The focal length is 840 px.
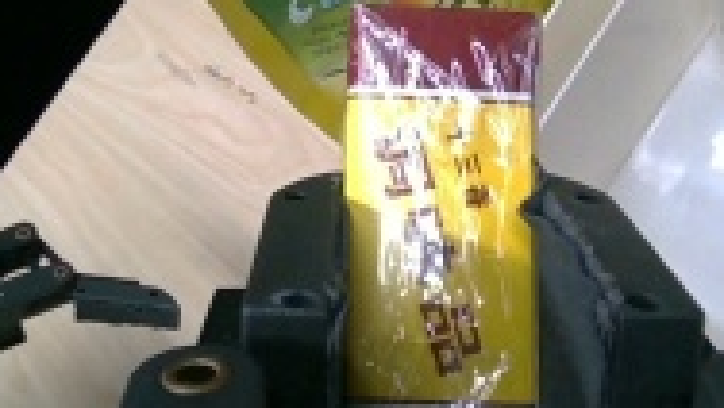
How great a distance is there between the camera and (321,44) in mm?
230

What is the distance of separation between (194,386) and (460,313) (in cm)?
3.7

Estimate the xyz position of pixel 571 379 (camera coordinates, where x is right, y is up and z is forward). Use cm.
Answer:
(2.1, -1.7, 8.4)

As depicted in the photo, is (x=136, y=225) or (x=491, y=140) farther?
(x=136, y=225)

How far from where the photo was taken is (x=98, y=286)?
322 mm

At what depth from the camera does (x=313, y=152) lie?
0.40m

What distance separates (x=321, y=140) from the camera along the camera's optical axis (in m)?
0.40

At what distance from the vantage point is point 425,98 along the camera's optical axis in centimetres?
10.6

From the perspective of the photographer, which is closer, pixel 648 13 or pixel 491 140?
pixel 491 140

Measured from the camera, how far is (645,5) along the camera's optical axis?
0.28m

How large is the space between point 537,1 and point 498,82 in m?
0.20

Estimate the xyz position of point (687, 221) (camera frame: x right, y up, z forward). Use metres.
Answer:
(0.114, -0.006, 0.296)

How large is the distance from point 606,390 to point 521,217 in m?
0.03

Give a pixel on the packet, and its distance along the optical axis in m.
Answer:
(444,236), 0.100 m

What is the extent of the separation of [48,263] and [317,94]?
15.2 cm

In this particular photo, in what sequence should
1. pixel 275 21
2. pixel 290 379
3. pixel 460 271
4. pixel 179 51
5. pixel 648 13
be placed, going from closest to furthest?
pixel 290 379, pixel 460 271, pixel 275 21, pixel 648 13, pixel 179 51

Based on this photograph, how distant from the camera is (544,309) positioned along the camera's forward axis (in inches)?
3.69

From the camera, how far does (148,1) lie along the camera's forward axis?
0.52 meters
